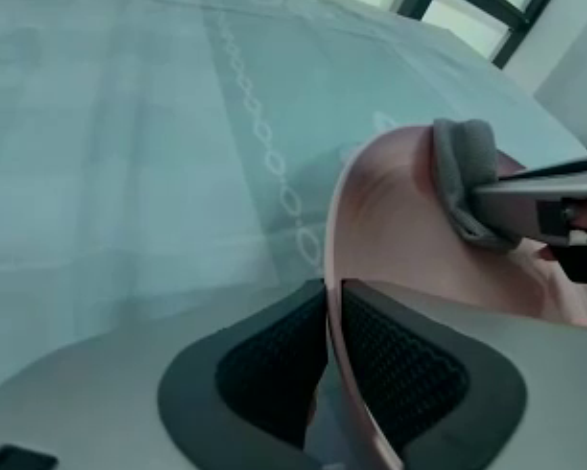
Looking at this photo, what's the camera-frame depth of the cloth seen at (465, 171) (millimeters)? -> 177 mm
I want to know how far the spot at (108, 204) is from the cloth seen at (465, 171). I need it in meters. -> 0.212 m
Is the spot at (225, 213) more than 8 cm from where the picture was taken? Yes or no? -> Yes
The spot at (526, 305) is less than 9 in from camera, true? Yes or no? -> Yes
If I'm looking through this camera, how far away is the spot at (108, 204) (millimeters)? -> 127 mm
